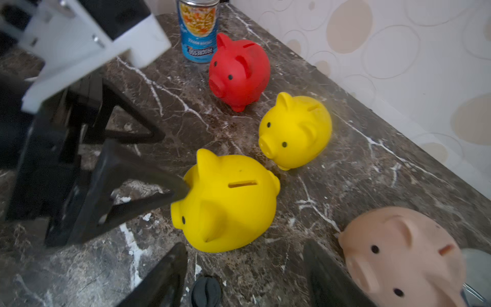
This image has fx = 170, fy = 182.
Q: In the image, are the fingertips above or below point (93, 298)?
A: Above.
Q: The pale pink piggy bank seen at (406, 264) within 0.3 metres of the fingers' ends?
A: Yes.
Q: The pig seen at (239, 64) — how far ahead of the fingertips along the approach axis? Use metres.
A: 0.240
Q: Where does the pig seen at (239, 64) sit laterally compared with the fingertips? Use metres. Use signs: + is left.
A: 0.011
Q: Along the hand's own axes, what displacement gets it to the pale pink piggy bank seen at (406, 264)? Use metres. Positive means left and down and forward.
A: -0.158, 0.079, 0.043
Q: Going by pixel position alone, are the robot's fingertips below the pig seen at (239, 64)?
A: Yes.
